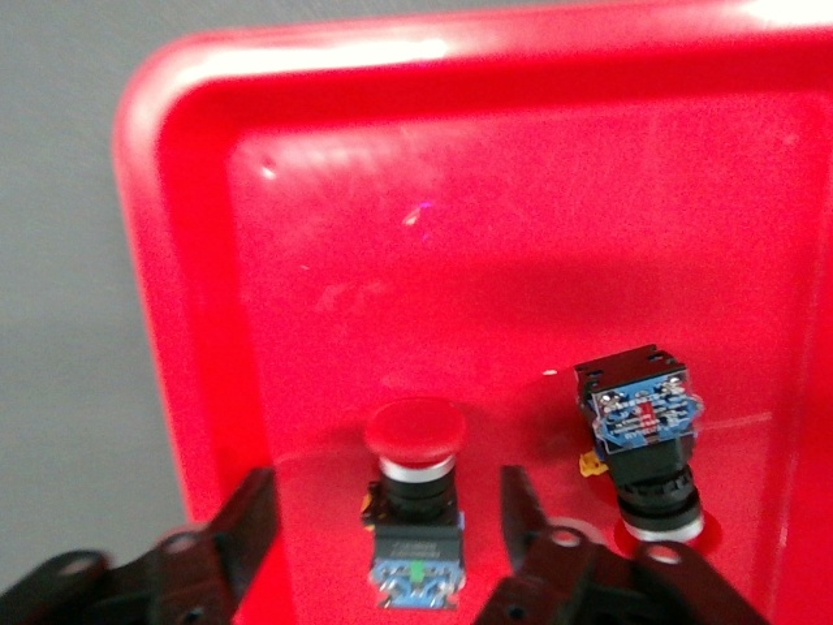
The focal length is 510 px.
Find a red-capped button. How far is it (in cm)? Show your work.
Pixel: (414, 432)
Edges: (366, 432), (465, 432)
Apparent span = 465 − 366 = 99 px
Actual span ≈ 3.8 cm
Depth = focal length × actual span ÷ apparent span = 510 × 3.8 ÷ 99 = 19.6 cm
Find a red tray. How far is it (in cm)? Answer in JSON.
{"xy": [458, 207], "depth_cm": 17.9}
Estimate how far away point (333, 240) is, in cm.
18.4
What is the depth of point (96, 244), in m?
0.190
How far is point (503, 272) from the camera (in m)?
0.185
